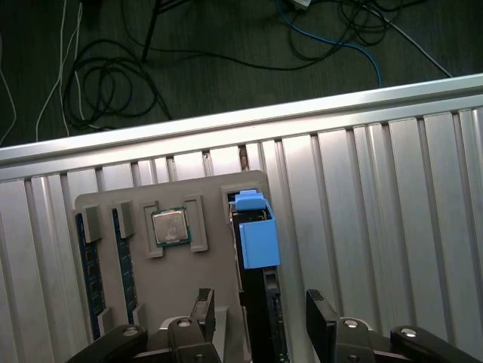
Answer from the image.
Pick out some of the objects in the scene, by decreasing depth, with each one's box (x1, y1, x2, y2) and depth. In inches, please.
gray plastic tray: [75, 171, 269, 363], 12.6 in
CPU processor chip: [152, 207, 191, 247], 12.1 in

